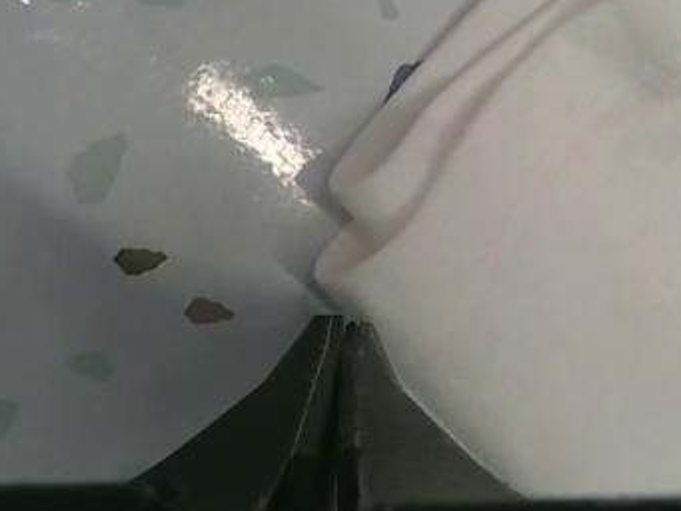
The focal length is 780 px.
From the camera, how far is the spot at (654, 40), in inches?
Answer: 6.5 inches
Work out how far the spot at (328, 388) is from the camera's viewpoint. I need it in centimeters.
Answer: 11.0 centimeters
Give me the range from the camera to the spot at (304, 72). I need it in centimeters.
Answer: 14.9 centimeters
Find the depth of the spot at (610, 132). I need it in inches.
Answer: 6.7 inches
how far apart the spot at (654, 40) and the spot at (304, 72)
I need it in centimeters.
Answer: 7.8 centimeters
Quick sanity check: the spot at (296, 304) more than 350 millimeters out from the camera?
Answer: nope
